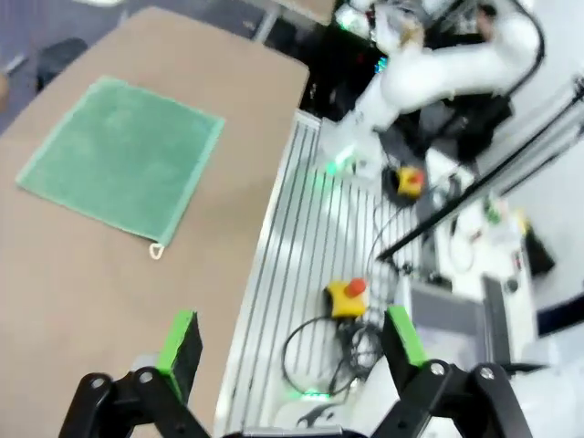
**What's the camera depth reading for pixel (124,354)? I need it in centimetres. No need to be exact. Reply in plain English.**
Measured from the camera, pixel (124,354) is 42 cm away.

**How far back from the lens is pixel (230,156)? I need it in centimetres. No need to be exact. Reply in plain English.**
Along the camera's viewing axis, pixel (230,156) is 68 cm out.

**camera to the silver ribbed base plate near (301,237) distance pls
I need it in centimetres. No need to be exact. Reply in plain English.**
The silver ribbed base plate near (301,237) is at a depth of 83 cm.

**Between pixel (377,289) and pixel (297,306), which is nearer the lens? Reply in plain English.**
Of pixel (297,306) and pixel (377,289), the lower depth value goes to pixel (297,306).

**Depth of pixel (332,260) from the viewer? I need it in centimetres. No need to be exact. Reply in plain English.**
Pixel (332,260) has a depth from the camera of 83 cm.

